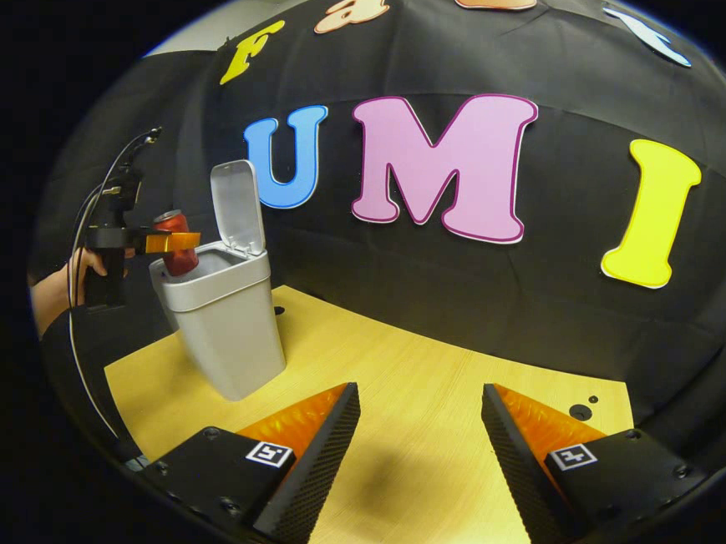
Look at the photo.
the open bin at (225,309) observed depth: 39.9 centimetres
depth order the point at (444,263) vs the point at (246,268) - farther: the point at (444,263)
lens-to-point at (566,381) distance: 41.7 centimetres
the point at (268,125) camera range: 60.6 centimetres
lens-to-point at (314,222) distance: 66.5 centimetres
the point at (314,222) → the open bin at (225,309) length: 35.2 centimetres
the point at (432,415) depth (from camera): 40.4 centimetres
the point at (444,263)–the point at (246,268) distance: 36.2 centimetres
